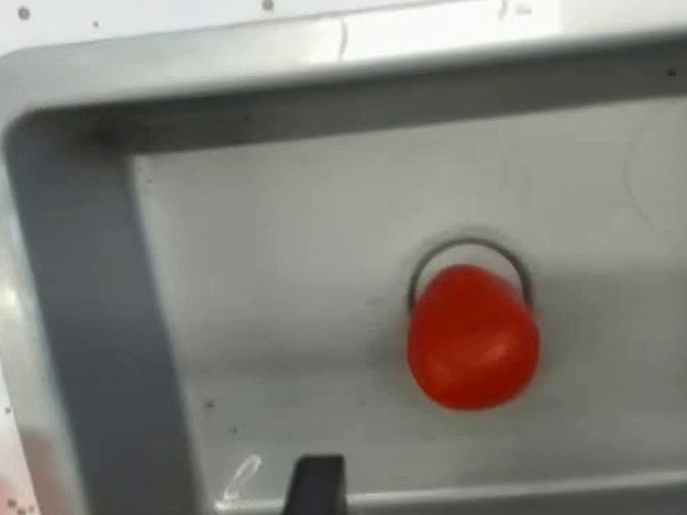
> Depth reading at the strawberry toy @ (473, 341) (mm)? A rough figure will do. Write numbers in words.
three hundred two millimetres
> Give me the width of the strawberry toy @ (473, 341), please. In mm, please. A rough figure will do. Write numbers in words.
forty millimetres
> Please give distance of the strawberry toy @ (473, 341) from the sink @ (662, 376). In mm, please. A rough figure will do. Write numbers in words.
seventy-eight millimetres
